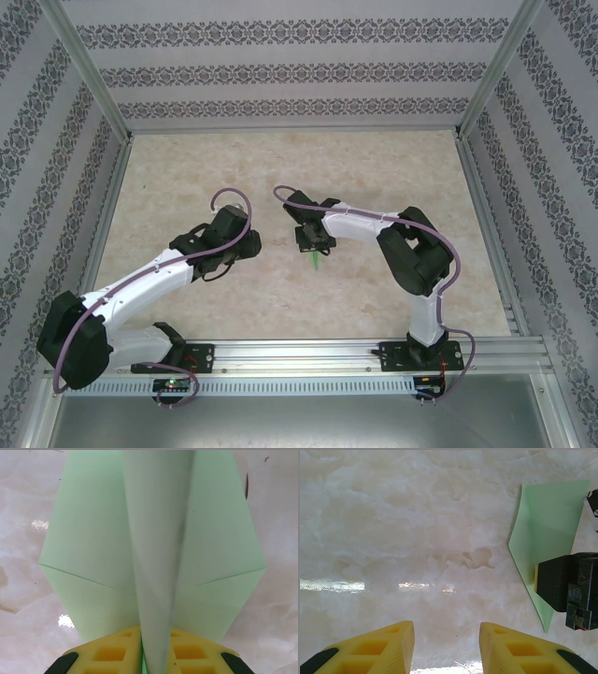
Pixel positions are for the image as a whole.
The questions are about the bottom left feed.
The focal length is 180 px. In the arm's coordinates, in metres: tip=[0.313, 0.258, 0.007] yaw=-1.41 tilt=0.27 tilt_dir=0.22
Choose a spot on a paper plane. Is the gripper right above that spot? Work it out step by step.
Paper plane: pixel (93, 543)
Where the gripper would land: (150, 633)
Offset right in the picture ~ -0.026 m
Offset up in the picture ~ 0.046 m
Picture right, in the arm's axes = (cos(yaw), sin(yaw)) = (cos(-1.41), sin(-1.41)) = (0.160, -0.987)
Picture up, in the arm's axes = (-sin(yaw), cos(yaw)) = (0.987, 0.160)
Move = offset right * picture right + offset up * picture up = -0.026 * (0.160, -0.987) + 0.046 * (0.987, 0.160) = (0.041, 0.033) m
New position = tip + move = (0.313, 0.258) + (0.041, 0.033) = (0.354, 0.291) m
Length of the move = sqrt(0.041**2 + 0.033**2) = 0.053 m
Lined up (within 0.02 m)? 0.053 >= 0.02, so no
